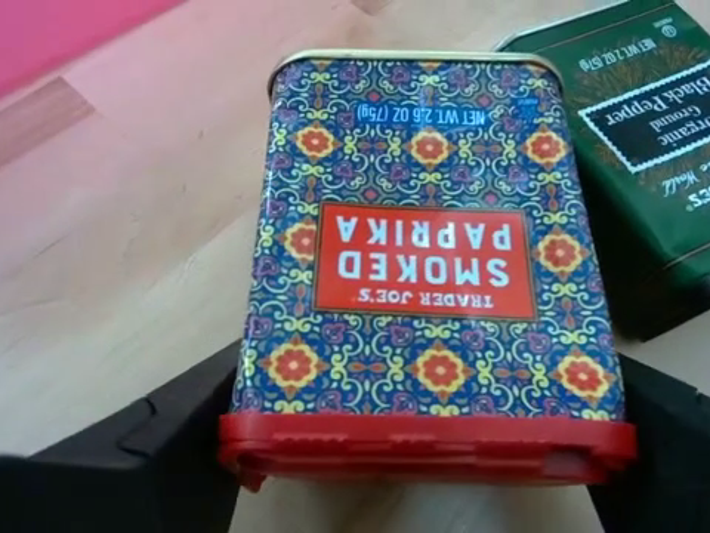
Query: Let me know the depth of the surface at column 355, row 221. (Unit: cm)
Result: 8.3 centimetres
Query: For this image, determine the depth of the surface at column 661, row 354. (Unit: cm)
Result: 12.0 centimetres
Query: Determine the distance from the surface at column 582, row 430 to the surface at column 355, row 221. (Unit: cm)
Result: 4.8 centimetres
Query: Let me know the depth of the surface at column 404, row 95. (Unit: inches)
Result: 3.7 inches
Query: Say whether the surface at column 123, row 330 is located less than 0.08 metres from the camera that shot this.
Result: no
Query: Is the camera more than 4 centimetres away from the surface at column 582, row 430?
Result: yes
